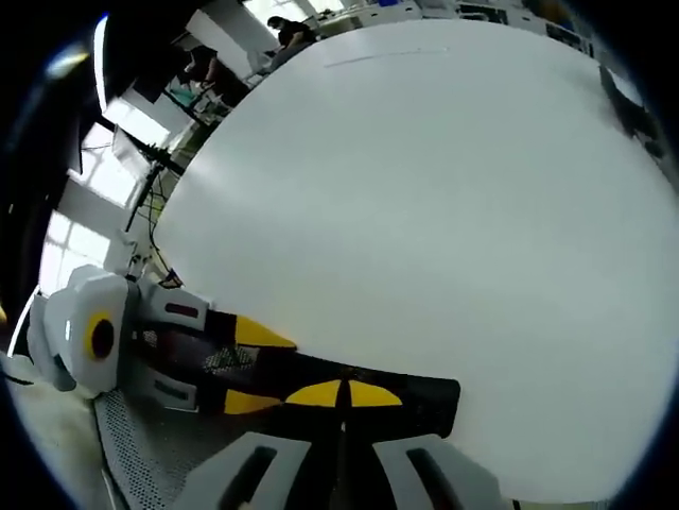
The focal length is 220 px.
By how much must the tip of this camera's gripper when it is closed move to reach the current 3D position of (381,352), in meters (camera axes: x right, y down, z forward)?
(0.016, -0.003, 0.013)

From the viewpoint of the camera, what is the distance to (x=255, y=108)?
45.8 cm

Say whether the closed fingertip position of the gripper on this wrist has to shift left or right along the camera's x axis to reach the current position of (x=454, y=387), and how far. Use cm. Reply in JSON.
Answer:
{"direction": "right", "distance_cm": 5.3}

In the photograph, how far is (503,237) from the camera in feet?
0.407

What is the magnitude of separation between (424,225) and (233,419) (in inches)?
8.80

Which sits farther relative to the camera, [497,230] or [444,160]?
[444,160]

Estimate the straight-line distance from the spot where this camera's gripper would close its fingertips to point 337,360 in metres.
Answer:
0.029

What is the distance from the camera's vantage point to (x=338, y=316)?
0.163 meters

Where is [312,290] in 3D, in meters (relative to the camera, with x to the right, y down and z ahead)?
(-0.023, 0.014, 0.180)

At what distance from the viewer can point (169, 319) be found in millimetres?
123

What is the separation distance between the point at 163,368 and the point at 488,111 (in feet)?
1.258

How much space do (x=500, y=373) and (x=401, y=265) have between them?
101mm

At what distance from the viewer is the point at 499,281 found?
119 mm

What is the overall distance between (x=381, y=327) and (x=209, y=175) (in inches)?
19.27

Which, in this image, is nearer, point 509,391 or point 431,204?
point 509,391

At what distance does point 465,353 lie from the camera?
0.116 m

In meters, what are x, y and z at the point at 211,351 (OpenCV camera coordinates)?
(-0.097, 0.058, 0.141)

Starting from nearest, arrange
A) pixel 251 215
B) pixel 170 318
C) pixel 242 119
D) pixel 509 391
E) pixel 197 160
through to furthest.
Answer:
pixel 509 391
pixel 170 318
pixel 251 215
pixel 242 119
pixel 197 160

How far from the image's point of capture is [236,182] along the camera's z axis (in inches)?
12.47

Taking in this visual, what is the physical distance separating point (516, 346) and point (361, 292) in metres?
0.115

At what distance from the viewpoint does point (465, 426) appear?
0.325ft

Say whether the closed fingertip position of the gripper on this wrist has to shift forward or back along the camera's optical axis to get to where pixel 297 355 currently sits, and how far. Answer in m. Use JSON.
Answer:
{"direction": "forward", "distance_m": 0.034}

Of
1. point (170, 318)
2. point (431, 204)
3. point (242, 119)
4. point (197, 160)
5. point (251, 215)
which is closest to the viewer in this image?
point (170, 318)

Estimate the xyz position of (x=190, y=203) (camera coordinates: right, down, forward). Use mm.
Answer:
(-346, -161, 411)

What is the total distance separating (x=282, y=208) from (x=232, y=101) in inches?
87.42

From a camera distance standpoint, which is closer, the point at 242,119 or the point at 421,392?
the point at 421,392

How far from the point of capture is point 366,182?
0.629 feet
